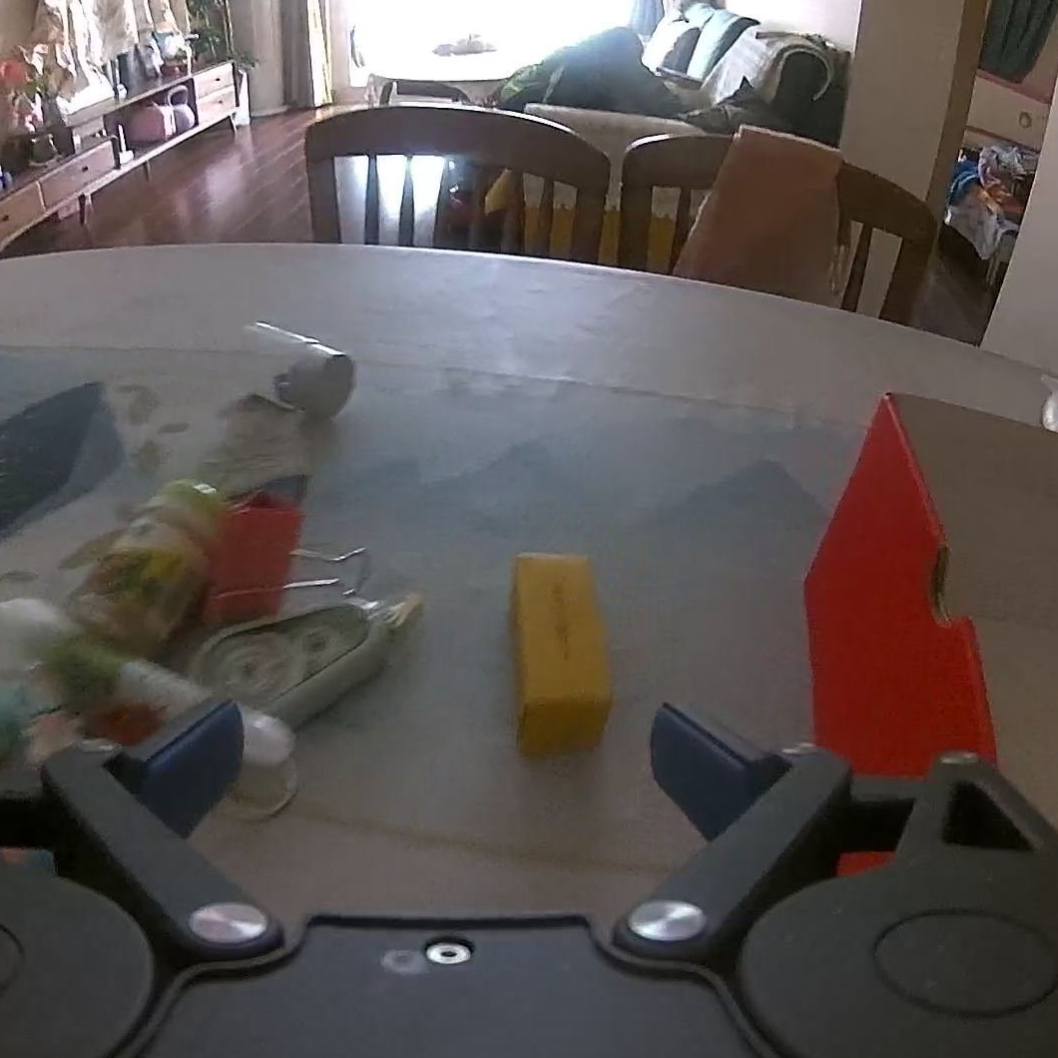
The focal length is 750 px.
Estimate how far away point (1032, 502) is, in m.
0.248
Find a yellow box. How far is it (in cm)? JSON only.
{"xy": [560, 653], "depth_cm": 25.2}
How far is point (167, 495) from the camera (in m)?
0.294
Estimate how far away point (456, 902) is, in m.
0.219
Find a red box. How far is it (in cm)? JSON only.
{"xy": [906, 612], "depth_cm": 19.8}
